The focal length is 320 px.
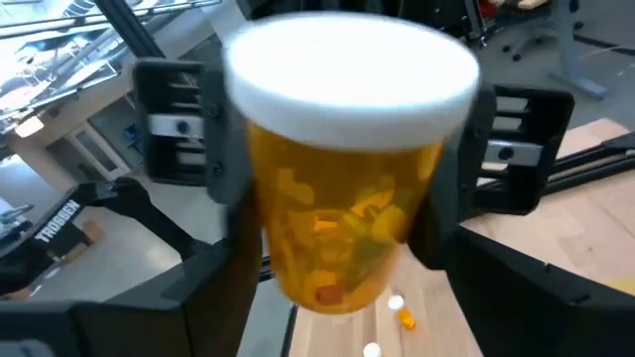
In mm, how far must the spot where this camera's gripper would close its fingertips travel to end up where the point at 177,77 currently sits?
105

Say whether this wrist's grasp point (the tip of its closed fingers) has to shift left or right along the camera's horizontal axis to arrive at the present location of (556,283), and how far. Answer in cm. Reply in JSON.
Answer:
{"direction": "right", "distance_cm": 3.7}

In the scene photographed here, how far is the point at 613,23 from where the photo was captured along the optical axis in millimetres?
2807

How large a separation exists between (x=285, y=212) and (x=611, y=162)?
74.9cm

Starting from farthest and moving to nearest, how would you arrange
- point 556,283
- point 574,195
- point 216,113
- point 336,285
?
point 574,195 → point 216,113 → point 336,285 → point 556,283

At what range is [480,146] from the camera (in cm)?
12.2

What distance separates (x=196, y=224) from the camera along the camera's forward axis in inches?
143.54

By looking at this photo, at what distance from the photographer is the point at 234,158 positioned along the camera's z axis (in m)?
0.089

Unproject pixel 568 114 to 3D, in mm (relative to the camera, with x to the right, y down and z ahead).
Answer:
(99, -26, 126)

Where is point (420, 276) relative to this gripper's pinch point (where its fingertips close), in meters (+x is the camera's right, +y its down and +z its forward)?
(0.185, 0.166, 0.506)

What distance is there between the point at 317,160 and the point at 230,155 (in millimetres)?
34

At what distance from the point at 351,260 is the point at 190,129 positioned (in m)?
0.100

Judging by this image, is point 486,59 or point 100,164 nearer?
point 486,59

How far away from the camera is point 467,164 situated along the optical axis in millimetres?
125

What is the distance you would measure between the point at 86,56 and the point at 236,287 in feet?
19.121

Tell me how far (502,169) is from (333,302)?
0.111 metres

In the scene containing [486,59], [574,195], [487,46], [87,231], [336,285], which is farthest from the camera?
[87,231]

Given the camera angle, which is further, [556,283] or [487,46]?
[487,46]

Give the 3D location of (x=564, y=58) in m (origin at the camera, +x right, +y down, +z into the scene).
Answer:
(1.814, -0.905, 2.341)

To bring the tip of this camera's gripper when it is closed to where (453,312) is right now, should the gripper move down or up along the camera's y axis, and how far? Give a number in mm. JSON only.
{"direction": "down", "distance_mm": 199}

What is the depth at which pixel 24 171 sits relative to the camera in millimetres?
4655

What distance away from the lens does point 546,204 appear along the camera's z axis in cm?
60.1

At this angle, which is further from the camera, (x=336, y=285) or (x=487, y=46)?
(x=487, y=46)

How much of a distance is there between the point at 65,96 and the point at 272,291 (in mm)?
5657

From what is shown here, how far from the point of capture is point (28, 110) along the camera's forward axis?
15.114 feet

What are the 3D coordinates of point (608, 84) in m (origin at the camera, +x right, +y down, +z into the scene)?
(1.991, -0.657, 2.176)

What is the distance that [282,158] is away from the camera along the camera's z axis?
7.1 centimetres
